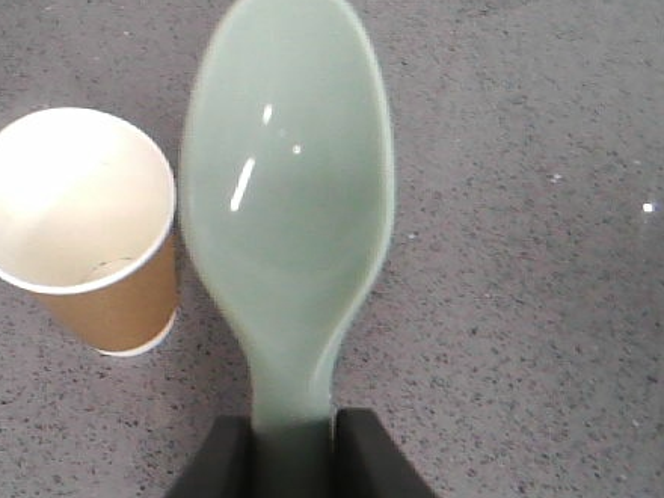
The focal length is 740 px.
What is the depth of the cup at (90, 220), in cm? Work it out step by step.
True size ≈ 8.6 cm
Edge pixels: (35, 294), (151, 140)
Size in the image = √((151 − 35)² + (294 − 140)²) = 193 px
Depth = focal length × true size ÷ size in the image = 740 × 8.6 ÷ 193 = 33.0 cm
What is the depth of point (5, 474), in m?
0.392
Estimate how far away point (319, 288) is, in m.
0.136
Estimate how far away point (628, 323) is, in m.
0.429
